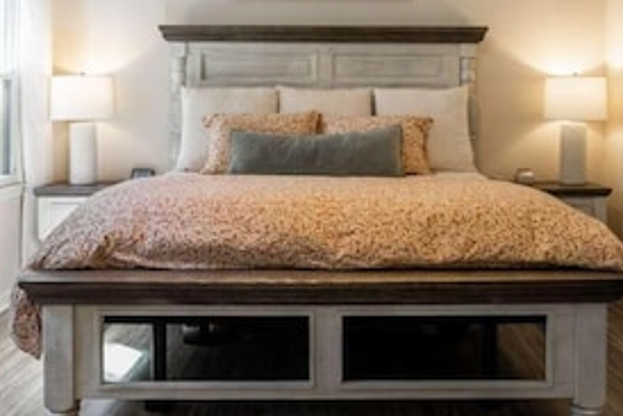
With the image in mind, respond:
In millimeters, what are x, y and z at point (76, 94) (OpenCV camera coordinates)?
(-1444, -711, 4055)

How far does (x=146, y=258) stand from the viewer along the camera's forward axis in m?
2.32

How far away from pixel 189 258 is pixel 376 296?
643 mm

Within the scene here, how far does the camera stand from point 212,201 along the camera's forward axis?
2405 mm

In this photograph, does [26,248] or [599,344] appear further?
[26,248]

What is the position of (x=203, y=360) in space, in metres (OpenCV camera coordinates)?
(-0.46, 0.63, 2.97)

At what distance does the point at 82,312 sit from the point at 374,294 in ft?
3.21

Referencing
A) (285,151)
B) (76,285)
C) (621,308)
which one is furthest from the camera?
(621,308)

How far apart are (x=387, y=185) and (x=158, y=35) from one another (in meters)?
2.22

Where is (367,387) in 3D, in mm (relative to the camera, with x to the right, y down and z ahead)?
(191, 592, 2364)

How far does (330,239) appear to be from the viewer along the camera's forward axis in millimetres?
2297

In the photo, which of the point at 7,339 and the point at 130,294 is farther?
the point at 7,339

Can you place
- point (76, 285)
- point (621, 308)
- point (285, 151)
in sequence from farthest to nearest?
point (621, 308) > point (285, 151) > point (76, 285)

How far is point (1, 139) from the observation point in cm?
392

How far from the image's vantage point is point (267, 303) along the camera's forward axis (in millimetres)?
2308

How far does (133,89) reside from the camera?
428cm

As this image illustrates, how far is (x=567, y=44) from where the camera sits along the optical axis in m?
4.14

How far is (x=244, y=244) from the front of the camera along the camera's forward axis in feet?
7.55

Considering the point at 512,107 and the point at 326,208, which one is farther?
the point at 512,107

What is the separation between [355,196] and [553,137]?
2.35 metres

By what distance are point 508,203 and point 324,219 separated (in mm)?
667

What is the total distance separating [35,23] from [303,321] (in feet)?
8.71

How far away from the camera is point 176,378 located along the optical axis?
282cm
